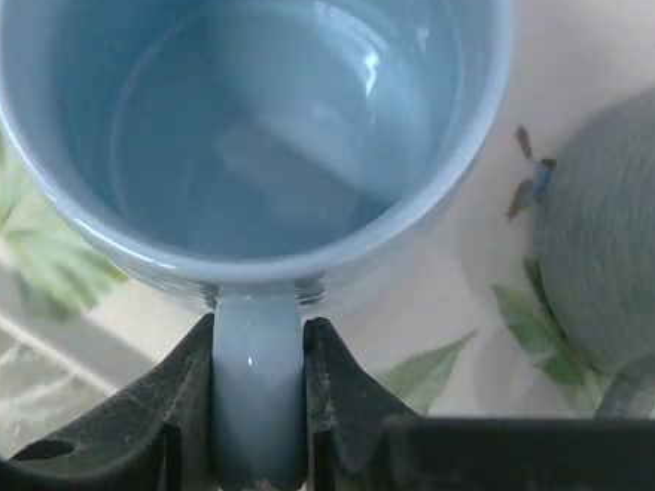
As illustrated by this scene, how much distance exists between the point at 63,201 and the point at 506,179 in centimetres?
15.1

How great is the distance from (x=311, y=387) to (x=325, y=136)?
89 millimetres

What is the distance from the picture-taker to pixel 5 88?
0.112 meters

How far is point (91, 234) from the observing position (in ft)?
0.363

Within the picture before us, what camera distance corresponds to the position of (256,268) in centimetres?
10.9

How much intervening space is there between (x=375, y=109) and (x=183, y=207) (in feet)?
0.192

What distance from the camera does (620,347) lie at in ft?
0.631

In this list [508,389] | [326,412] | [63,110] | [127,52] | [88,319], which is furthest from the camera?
[508,389]

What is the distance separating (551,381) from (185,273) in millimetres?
155

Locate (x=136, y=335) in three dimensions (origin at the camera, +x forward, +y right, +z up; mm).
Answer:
(198, -60, -28)

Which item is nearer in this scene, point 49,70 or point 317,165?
point 49,70

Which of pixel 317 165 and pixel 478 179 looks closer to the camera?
pixel 317 165

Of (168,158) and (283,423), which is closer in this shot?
(283,423)

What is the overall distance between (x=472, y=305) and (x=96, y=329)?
0.121m

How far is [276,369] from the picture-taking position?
0.369 ft

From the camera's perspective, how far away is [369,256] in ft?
0.371

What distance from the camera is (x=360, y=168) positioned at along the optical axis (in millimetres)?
178

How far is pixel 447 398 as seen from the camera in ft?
0.706

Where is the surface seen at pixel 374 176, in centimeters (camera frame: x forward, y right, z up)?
(17.7, 1.2, 1.9)

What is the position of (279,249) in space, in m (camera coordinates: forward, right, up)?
(0.170, -0.013, -0.001)

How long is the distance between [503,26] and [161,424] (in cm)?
8.9

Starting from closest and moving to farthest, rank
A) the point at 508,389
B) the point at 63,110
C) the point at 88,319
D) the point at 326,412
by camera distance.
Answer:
the point at 326,412 < the point at 63,110 < the point at 88,319 < the point at 508,389

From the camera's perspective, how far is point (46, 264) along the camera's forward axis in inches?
7.62
